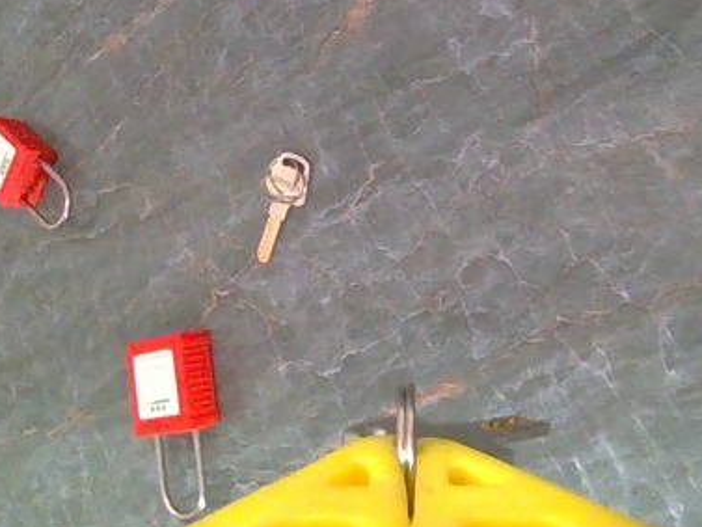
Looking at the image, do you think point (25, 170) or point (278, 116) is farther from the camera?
point (25, 170)

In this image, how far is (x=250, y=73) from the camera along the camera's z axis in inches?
13.95

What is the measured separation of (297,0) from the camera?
33.9 centimetres

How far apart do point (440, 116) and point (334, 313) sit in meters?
0.098

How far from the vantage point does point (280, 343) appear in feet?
1.122

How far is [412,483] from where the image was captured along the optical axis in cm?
8.1

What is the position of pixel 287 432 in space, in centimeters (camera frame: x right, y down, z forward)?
(-2.8, 7.6, 33.9)

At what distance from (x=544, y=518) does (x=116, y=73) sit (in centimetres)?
39.3

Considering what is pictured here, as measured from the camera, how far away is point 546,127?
27.0 cm

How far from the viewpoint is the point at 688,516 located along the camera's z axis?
0.242 metres

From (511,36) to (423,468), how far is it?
232 mm

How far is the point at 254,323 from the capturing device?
35.1 cm

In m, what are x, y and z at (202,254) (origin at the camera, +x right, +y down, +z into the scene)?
(-0.073, -0.005, 0.371)

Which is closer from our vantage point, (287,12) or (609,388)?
(609,388)

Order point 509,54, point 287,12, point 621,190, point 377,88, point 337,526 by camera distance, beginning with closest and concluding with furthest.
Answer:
1. point 337,526
2. point 621,190
3. point 509,54
4. point 377,88
5. point 287,12

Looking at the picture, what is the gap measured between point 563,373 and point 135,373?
207 millimetres

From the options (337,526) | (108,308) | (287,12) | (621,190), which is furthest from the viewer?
(108,308)

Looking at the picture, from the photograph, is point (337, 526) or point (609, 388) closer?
point (337, 526)

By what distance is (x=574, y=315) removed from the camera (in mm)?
264

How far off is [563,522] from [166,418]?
30.5 centimetres

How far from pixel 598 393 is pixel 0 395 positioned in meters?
0.363

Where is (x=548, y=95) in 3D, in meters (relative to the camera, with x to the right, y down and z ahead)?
(0.076, -0.064, 0.269)

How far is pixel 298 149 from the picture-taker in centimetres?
33.7
